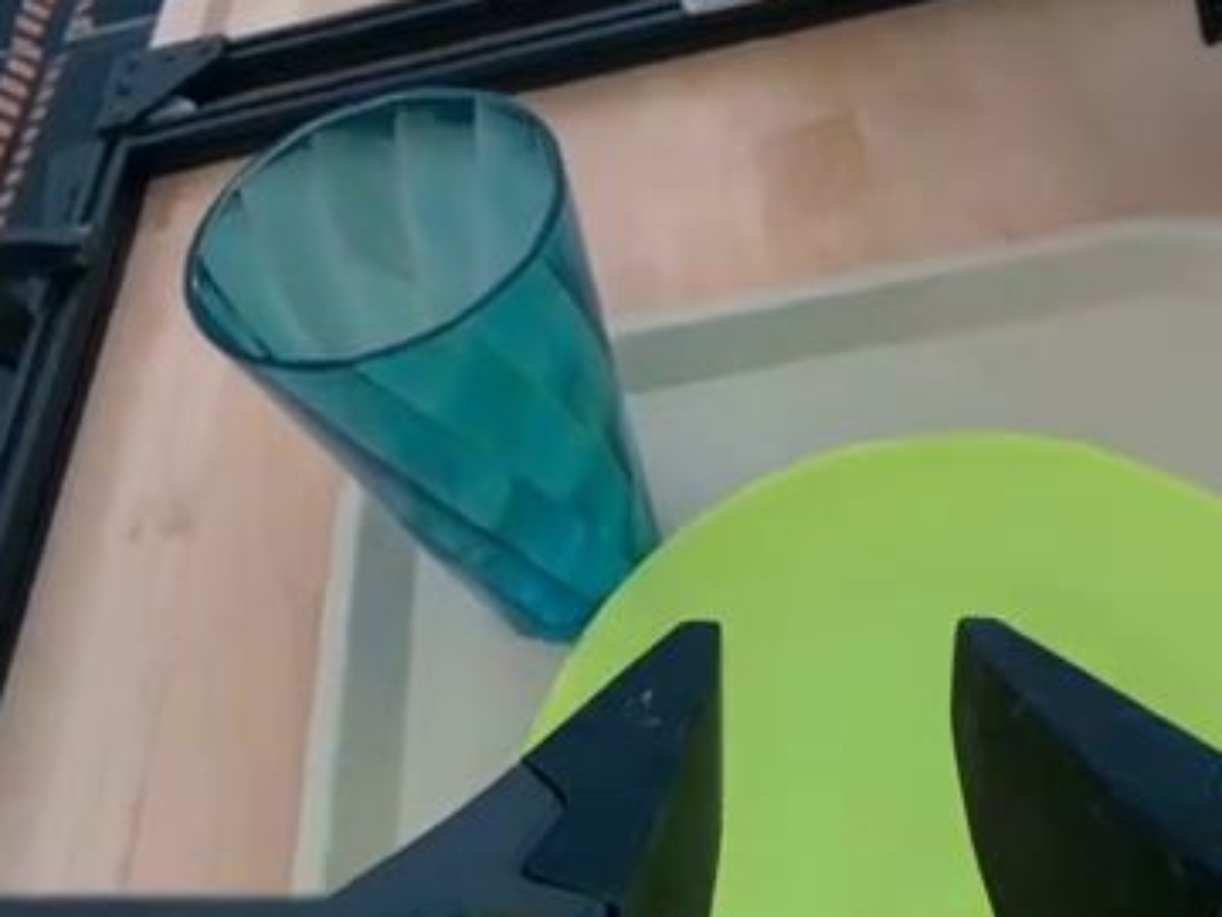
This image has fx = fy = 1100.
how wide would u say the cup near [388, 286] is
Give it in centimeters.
8.0 cm.
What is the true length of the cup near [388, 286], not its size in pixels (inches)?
5.4 in.
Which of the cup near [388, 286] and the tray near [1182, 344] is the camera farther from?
The tray.
